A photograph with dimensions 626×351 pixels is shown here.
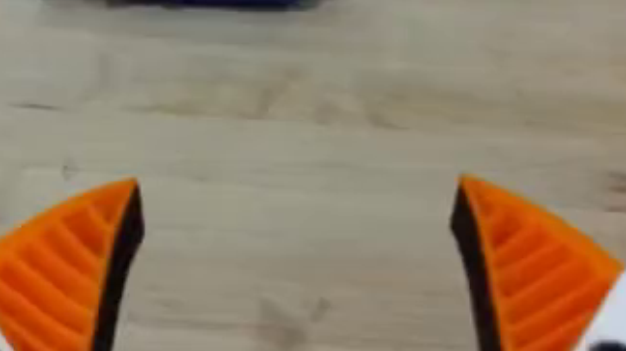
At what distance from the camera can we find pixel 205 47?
32.1cm

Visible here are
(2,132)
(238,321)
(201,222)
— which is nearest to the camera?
(238,321)

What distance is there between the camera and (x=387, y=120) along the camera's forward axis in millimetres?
297

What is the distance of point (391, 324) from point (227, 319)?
0.189 feet

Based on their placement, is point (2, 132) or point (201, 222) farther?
point (2, 132)

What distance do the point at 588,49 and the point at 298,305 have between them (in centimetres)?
17.6

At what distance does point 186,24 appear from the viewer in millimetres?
328

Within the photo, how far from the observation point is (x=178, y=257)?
262 millimetres

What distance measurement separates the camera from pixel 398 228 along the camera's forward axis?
0.27 meters

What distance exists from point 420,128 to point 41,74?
16.9 centimetres

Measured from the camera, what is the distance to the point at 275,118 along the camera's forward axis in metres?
0.30

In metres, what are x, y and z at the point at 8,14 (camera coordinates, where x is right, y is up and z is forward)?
(-0.146, 0.078, 0.332)

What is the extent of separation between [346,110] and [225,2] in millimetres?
86

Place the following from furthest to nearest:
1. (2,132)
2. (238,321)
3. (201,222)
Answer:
(2,132) → (201,222) → (238,321)

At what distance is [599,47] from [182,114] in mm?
186

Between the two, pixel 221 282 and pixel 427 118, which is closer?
pixel 221 282

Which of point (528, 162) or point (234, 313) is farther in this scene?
point (528, 162)

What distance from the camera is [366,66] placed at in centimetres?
31.3

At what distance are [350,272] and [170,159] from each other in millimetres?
88

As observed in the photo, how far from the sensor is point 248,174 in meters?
0.28

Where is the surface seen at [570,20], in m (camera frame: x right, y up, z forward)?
(0.117, 0.071, 0.329)

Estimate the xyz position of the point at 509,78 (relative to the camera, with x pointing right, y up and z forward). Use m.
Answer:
(0.084, 0.042, 0.309)

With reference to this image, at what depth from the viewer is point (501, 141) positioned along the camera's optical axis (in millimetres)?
290
